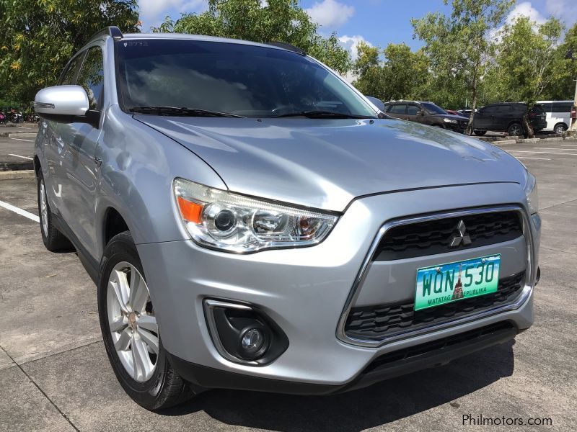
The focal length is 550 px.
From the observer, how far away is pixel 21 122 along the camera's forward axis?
4059 cm

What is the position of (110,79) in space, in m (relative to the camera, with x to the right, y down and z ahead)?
(-0.93, -0.71, 2.86)

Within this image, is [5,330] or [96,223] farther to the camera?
[5,330]

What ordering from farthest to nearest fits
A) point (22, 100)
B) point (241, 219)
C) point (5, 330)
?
1. point (22, 100)
2. point (5, 330)
3. point (241, 219)

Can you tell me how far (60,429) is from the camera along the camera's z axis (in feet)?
7.20

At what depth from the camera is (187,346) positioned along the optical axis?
1.91 metres

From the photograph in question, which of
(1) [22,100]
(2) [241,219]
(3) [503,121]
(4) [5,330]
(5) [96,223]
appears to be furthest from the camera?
(3) [503,121]

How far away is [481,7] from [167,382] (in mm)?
23216

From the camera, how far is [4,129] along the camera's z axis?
98.1ft

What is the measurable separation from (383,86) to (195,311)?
45383mm

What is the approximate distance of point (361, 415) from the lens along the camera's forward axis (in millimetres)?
2330

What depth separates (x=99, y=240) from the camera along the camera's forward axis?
104 inches

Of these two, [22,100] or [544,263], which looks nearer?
[544,263]

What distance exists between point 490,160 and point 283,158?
3.24 feet

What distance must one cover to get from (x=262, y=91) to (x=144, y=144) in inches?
41.0

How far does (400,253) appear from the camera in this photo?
191cm

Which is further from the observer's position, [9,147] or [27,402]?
[9,147]

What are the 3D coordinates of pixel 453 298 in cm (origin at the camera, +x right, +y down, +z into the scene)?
(62, 31, 207)

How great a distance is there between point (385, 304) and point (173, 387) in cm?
89

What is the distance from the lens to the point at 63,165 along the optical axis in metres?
3.48

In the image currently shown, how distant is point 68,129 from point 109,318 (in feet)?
4.78

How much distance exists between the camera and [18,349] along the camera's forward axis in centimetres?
290

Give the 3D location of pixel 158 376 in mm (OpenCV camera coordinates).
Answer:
(-515, 637, 2172)
